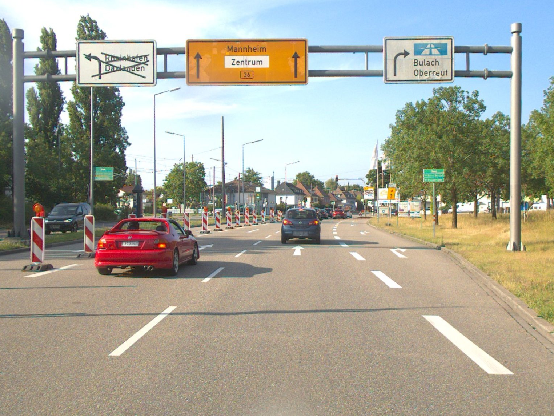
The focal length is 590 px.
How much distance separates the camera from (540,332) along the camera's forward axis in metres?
7.48

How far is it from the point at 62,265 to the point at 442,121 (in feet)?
99.5

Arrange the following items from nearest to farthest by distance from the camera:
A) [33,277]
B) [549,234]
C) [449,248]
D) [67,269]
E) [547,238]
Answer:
[33,277], [67,269], [449,248], [547,238], [549,234]

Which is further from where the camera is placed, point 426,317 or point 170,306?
point 170,306

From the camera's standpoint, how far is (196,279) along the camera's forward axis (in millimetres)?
12401

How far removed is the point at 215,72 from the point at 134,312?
13.2 metres

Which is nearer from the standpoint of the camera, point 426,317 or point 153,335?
point 153,335

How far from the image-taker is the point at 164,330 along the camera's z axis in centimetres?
730

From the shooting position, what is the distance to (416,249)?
2133cm

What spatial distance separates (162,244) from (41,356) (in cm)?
618

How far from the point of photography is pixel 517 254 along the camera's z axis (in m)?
16.7

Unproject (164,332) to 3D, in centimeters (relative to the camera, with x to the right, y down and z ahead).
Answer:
(-137, 145, 724)

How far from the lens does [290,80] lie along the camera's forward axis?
20.1 metres

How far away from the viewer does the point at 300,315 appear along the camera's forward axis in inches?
335

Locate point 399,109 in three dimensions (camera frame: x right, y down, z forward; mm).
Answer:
(8884, -6814, 42313)

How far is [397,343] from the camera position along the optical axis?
6762 mm

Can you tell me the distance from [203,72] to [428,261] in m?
9.83

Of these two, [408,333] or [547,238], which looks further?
[547,238]

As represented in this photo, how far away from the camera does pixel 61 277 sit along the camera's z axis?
41.8 ft

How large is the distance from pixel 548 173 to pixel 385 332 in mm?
27876

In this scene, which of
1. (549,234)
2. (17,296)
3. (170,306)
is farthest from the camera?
(549,234)

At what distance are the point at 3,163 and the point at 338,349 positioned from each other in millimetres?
62943

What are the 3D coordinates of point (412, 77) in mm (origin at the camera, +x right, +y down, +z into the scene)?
(4627, -4256, 19913)
